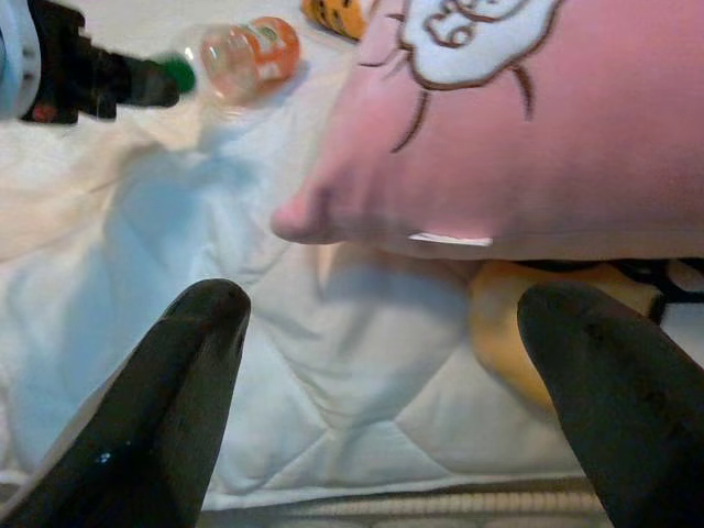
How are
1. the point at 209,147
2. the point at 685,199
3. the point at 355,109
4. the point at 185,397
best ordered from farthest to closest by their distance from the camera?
the point at 209,147 → the point at 355,109 → the point at 685,199 → the point at 185,397

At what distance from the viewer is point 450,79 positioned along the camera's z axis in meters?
0.167

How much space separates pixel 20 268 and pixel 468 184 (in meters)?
0.300

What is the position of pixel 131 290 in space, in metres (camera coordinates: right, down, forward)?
(-0.137, 0.019, 0.275)

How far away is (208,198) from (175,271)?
5.8cm

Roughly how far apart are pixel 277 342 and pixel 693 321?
20.4 centimetres

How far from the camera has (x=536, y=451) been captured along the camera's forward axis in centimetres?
23.3

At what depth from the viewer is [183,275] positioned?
27.7cm

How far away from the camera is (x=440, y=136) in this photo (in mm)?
168

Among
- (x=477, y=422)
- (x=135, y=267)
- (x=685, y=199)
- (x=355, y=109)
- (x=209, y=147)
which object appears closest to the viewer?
(x=685, y=199)

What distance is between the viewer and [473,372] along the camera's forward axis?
232 millimetres

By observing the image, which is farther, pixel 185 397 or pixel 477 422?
pixel 477 422

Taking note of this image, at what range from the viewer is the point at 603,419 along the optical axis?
75 mm

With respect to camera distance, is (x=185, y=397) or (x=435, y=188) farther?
(x=435, y=188)

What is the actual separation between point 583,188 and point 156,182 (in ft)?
0.941

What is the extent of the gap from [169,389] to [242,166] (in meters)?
0.281

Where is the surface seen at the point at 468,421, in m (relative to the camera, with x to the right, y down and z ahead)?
(0.062, 0.086, 0.234)

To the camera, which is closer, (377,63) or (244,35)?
(377,63)

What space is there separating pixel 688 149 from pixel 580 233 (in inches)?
1.82

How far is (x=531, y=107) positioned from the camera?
0.499 feet

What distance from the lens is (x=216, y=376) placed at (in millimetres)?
79

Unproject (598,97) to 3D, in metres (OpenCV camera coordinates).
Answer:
(0.080, -0.052, 0.142)

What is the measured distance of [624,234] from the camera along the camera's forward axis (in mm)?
170
